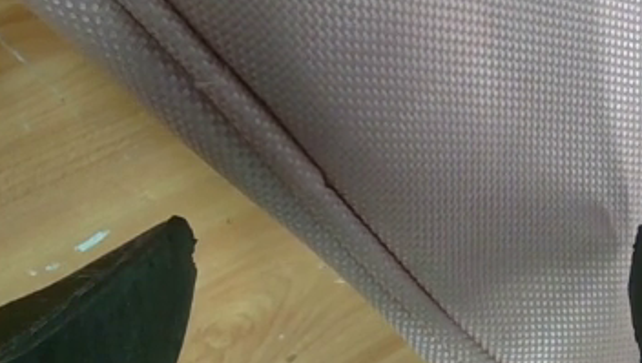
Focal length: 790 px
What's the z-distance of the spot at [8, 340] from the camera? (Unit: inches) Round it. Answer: 4 in.
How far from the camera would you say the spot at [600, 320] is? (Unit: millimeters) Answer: 157 mm.
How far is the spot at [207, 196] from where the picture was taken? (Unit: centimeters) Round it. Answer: 22 cm.
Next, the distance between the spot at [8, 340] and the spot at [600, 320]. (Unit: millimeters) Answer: 112 mm.
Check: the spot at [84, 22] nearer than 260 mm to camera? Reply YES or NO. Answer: YES.
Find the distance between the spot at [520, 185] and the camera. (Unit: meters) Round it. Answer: 0.13 m.
